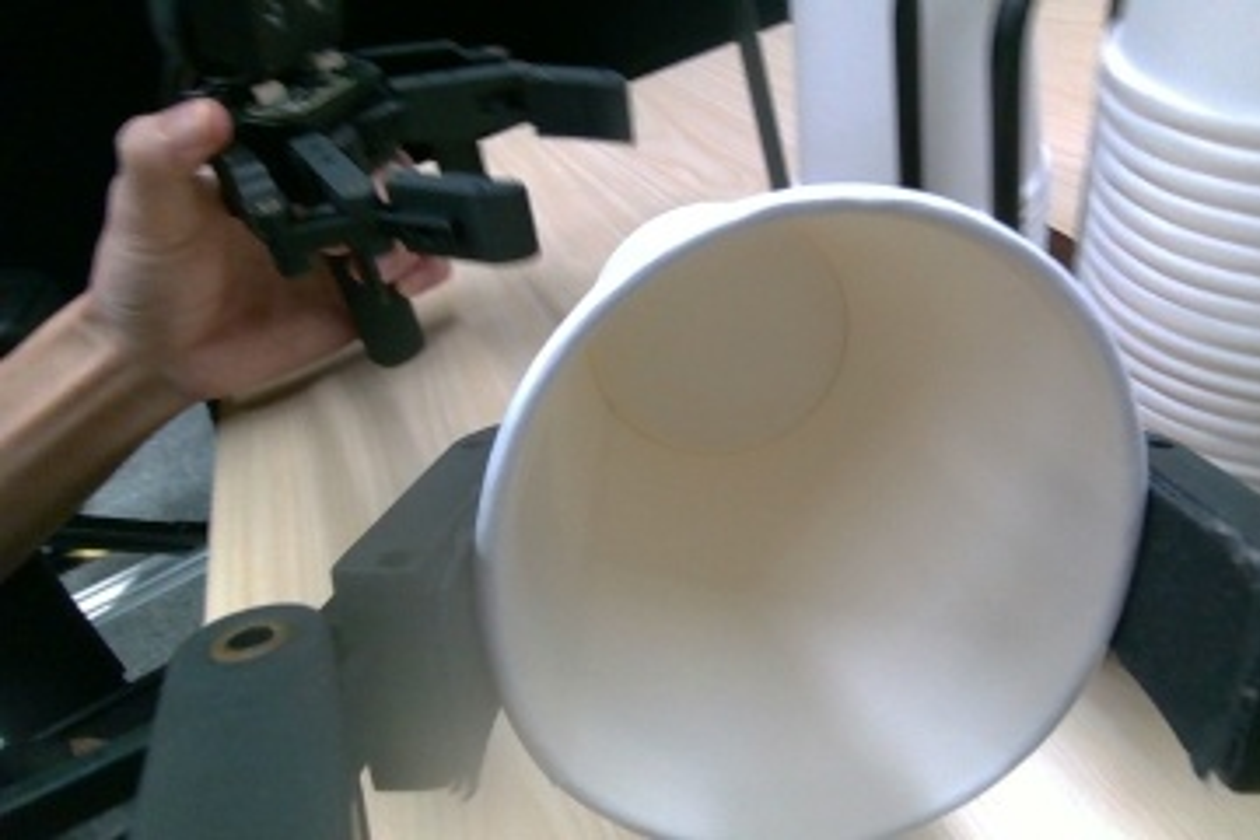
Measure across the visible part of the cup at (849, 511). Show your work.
Physical span ≈ 6.7 cm
Edges: (481, 511), (1139, 511)
Apparent span = 1139 - 481 = 658 px
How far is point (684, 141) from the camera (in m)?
0.423
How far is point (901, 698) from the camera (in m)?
0.094
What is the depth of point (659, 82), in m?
0.502
